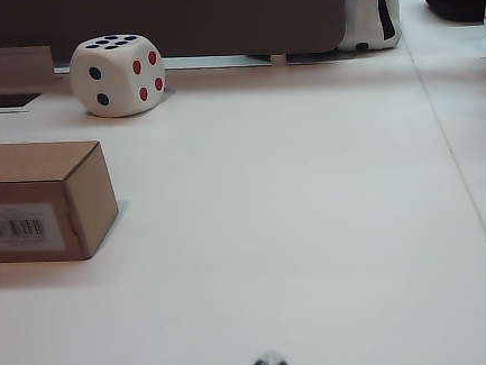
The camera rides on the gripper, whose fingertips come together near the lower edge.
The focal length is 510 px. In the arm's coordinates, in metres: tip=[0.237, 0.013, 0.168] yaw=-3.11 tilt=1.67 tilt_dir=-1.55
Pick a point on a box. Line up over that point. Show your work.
Box: pixel (34, 201)
Going straight down, the gripper lands: below the image
Offset right in the image ≈ -0.199 m
Offset up in the image ≈ 0.235 m
Image right, in the arm's axes = (cos(yaw), sin(yaw)) = (cos(-3.11), sin(-3.11)) = (-1.000, -0.032)
Image up, in the arm's axes = (-sin(yaw), cos(yaw)) = (0.032, -1.000)
Move = offset right * image right + offset up * image up = -0.199 * (-1.000, -0.032) + 0.235 * (0.032, -1.000) = (0.207, -0.229) m
New position = tip + move = (0.237, 0.013) + (0.207, -0.229) = (0.444, -0.216) m
Length of the move = sqrt(0.207^2 + (-0.229)^2) = 0.309 m
Lined up to begin with (within 0.02 m)? 0.309 >= 0.02, so no
